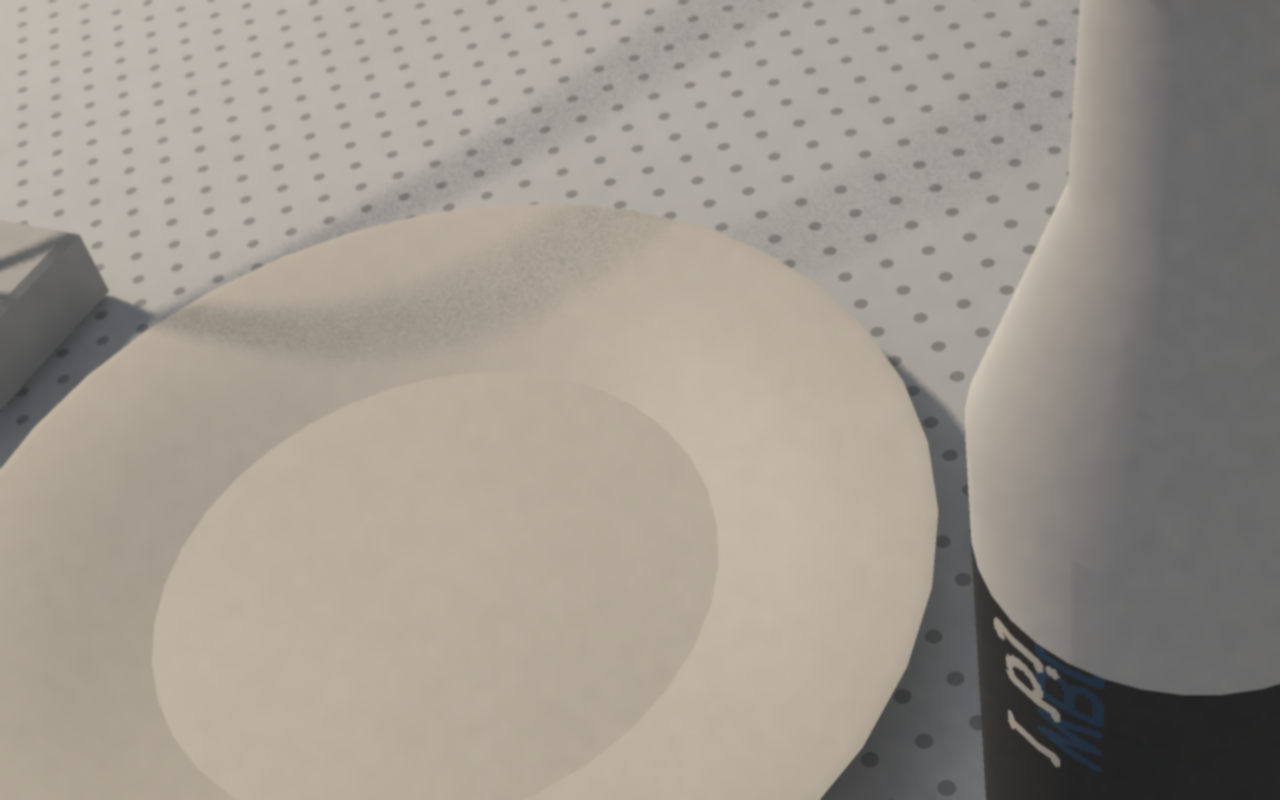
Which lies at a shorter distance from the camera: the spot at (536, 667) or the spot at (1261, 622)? spot at (1261, 622)
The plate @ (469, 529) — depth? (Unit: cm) 42
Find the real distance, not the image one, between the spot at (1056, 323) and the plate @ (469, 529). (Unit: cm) 24
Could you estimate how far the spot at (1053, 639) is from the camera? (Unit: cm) 23
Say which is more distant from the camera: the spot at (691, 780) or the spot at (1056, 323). spot at (691, 780)
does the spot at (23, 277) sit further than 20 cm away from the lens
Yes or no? yes
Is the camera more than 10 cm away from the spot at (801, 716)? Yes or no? yes
